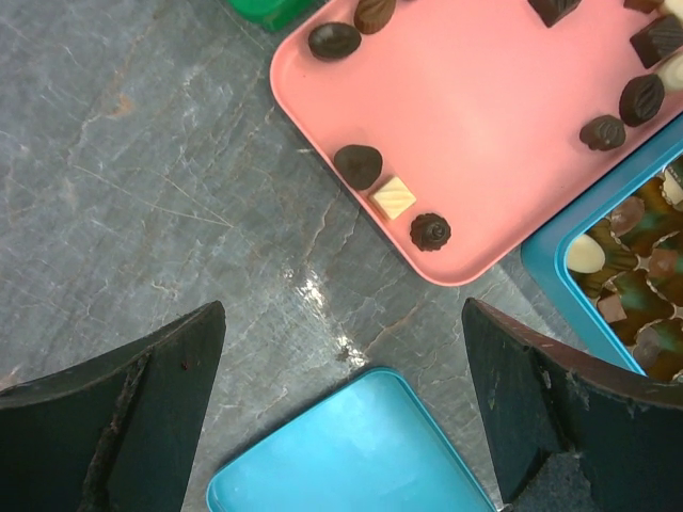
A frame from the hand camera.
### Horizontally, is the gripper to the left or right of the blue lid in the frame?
left

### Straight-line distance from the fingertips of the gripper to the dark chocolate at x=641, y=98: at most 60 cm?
yes

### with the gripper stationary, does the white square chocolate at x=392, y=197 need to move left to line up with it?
yes

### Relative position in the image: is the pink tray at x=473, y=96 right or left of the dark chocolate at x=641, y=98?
left

